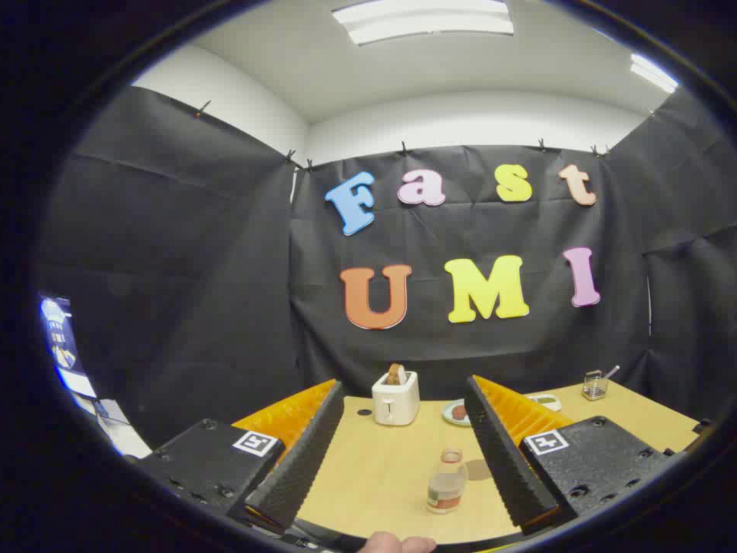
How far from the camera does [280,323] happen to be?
3.418 feet

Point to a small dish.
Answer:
[546, 401]

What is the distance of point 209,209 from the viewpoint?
820mm

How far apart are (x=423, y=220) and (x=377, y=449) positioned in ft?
3.471

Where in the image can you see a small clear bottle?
[447, 481]

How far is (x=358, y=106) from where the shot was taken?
1.874 meters

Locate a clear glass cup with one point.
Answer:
[594, 385]

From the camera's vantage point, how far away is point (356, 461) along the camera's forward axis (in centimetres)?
45.0

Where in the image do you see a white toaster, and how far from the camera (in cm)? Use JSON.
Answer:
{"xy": [396, 398], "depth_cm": 66.0}

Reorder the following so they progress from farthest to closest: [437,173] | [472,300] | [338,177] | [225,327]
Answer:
1. [338,177]
2. [437,173]
3. [472,300]
4. [225,327]

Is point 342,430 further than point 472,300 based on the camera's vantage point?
No

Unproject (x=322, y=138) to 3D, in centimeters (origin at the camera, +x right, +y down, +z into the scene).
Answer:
(-46.9, -143.6, 190.1)

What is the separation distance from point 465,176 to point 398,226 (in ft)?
1.548

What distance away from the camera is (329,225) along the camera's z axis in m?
1.242

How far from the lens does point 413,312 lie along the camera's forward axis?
1.011m

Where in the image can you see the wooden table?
(381, 468)

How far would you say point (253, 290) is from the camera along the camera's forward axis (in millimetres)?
965

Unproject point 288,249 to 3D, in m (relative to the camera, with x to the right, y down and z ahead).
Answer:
(-0.403, -0.155, 1.184)

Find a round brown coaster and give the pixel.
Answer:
[477, 469]

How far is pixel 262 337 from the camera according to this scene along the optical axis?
0.944 metres

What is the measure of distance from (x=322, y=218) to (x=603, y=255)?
4.784ft

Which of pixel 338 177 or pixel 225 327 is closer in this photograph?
pixel 225 327

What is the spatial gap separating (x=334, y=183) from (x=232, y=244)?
69.7 centimetres
